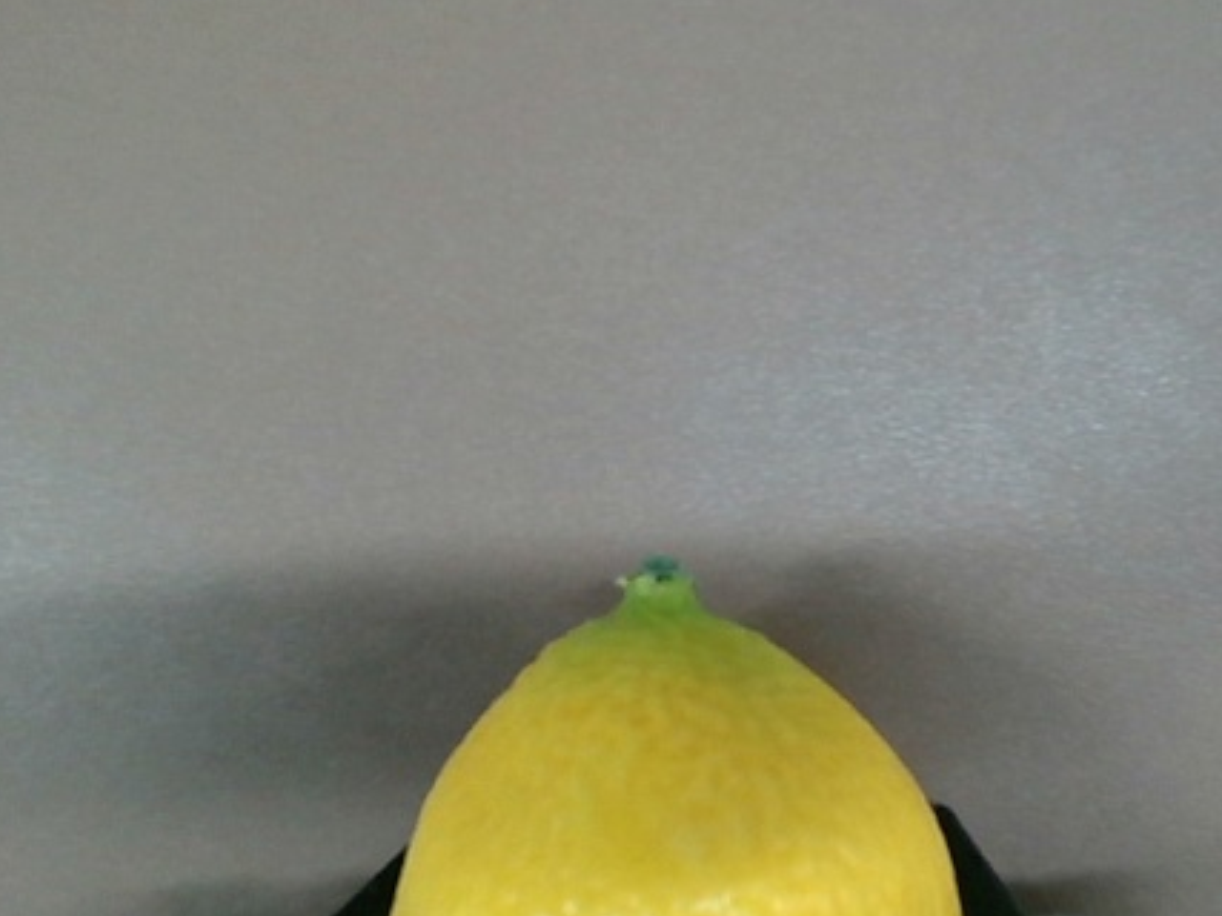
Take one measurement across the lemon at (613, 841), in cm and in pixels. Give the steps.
Actual size ≈ 5.4 cm
Edges: (410, 841), (942, 841)
Size in the image = 942 − 410 = 532 px
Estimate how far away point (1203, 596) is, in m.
0.149
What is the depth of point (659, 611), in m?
0.131
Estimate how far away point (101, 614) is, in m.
0.152
